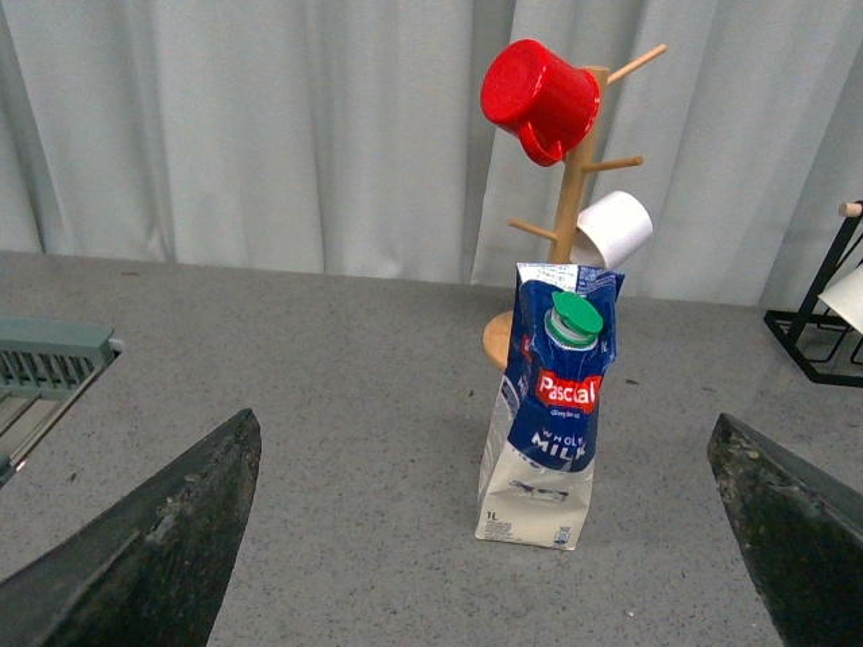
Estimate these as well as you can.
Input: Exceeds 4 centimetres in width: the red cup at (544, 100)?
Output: Yes
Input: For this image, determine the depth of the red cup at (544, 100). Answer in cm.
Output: 40.0 centimetres
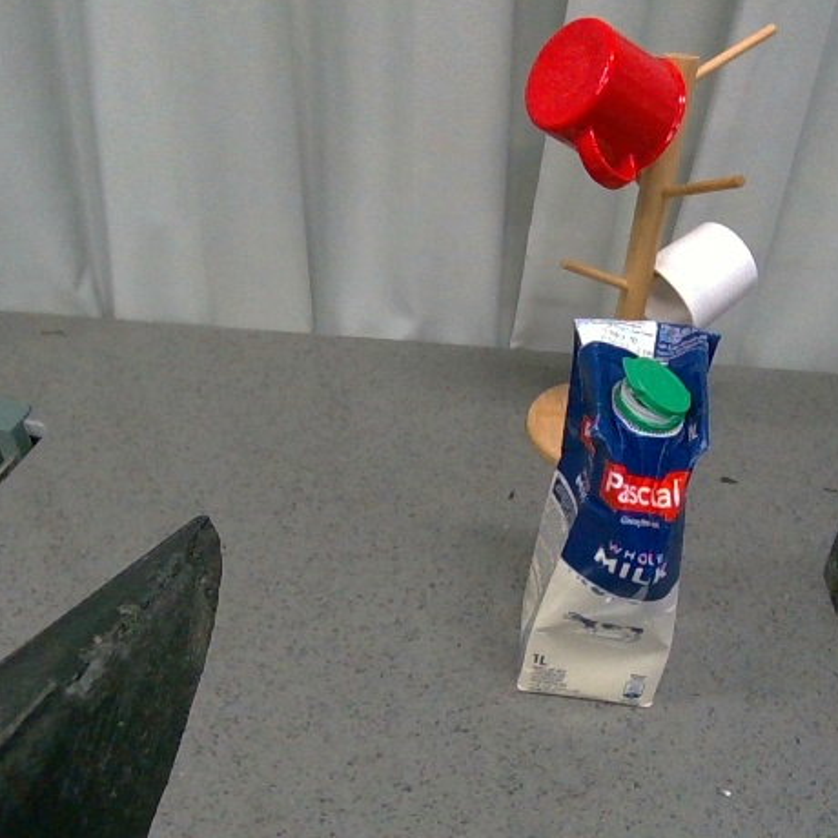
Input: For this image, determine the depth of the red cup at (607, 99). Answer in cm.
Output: 40.0 centimetres
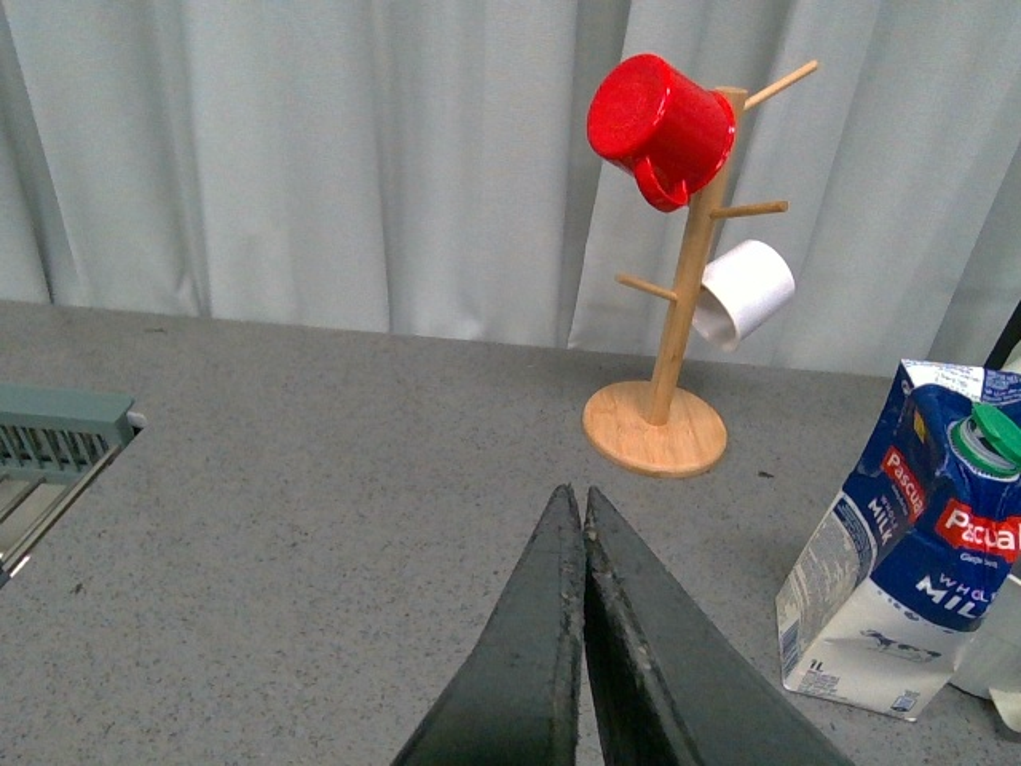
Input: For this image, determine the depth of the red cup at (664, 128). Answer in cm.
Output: 37.8 centimetres
